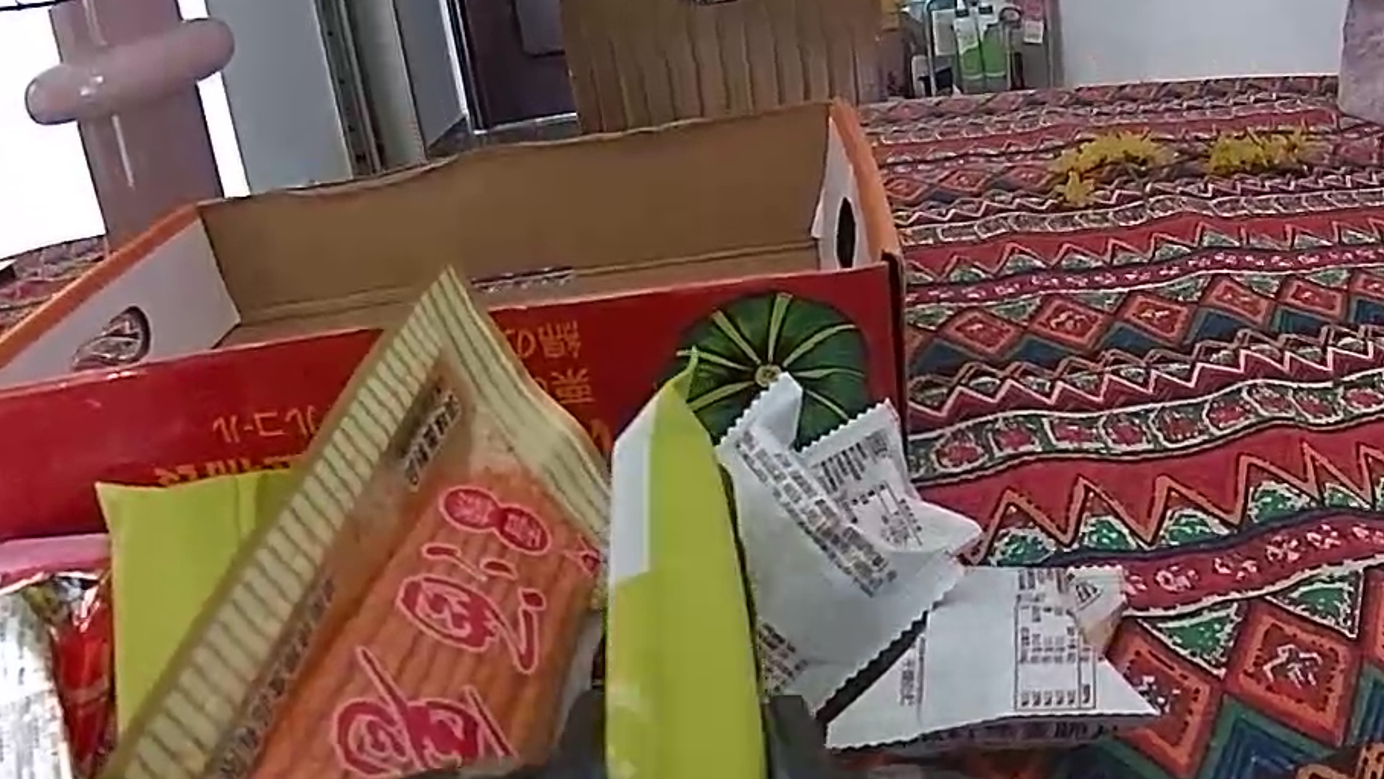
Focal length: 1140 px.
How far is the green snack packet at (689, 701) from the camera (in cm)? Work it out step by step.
Physical span: about 1.6 cm
Edges: (604, 709), (761, 696)
Span in the image = sqrt((761 - 604)^2 + (709 - 696)^2) = 158 px
Distance = focal length * physical span / span in the image = 1140 * 1.6 / 158 = 11.5 cm
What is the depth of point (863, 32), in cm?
128.0
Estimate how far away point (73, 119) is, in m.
0.632
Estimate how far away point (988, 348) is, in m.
0.402
